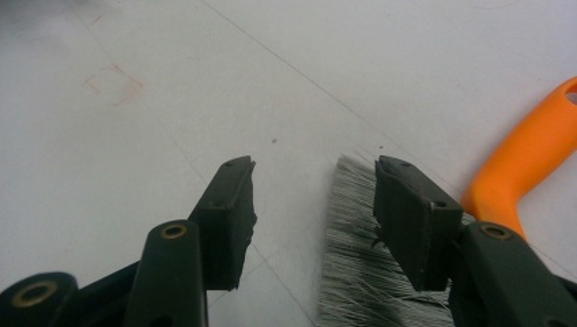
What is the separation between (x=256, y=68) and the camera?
0.205m

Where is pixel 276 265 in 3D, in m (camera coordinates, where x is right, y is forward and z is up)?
(-0.005, 0.136, -0.047)

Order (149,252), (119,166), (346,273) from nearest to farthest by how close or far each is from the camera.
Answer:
(149,252)
(346,273)
(119,166)

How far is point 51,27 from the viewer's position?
258 millimetres

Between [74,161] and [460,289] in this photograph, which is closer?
[460,289]

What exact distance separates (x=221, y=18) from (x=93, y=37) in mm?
109

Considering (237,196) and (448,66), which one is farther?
(448,66)

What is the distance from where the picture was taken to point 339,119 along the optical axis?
0.175 metres

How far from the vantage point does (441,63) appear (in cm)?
19.1

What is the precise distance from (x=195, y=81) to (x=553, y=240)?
216 mm

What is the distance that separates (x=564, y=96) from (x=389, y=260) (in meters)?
0.127

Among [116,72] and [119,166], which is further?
[116,72]

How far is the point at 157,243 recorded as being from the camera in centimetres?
6.4

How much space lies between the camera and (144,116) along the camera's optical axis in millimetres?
192

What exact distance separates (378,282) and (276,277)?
0.045 metres

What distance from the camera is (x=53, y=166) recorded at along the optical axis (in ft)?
0.581

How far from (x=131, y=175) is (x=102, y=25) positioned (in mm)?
167

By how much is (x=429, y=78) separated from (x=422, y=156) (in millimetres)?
60

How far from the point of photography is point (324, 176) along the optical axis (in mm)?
157

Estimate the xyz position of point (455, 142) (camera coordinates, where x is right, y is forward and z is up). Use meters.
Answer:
(0.091, 0.160, 0.011)

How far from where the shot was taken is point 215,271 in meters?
0.074

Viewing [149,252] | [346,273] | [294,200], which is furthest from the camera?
[294,200]

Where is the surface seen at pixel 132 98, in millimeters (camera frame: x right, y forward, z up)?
(-106, 201, 44)
